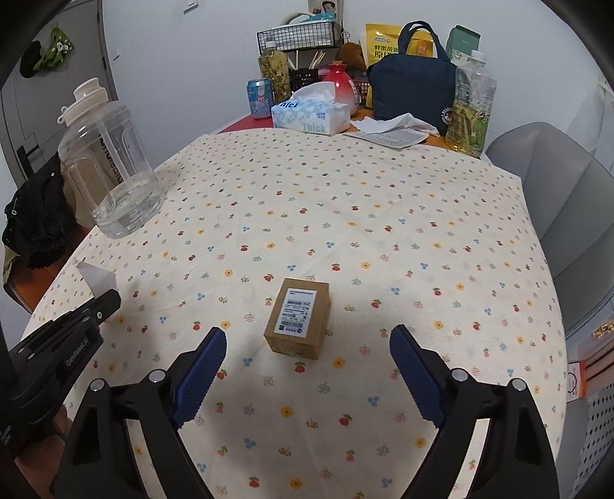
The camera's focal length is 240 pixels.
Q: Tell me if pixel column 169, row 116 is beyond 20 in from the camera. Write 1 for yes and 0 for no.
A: 1
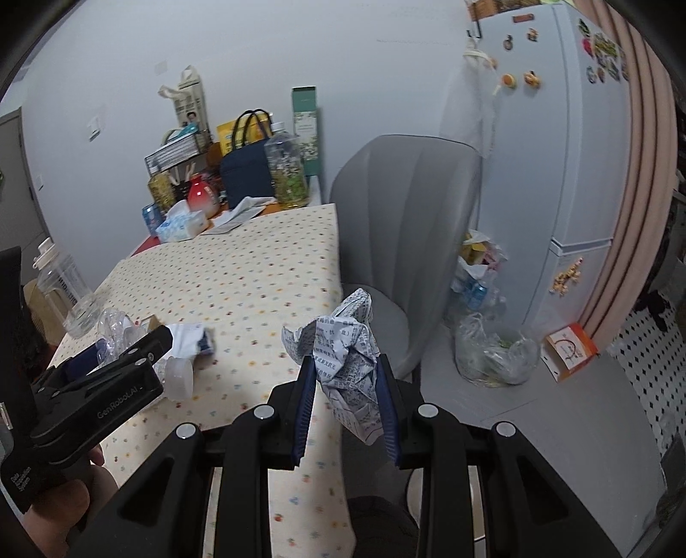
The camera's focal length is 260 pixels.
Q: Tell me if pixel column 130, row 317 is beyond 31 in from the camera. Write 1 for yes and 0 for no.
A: 0
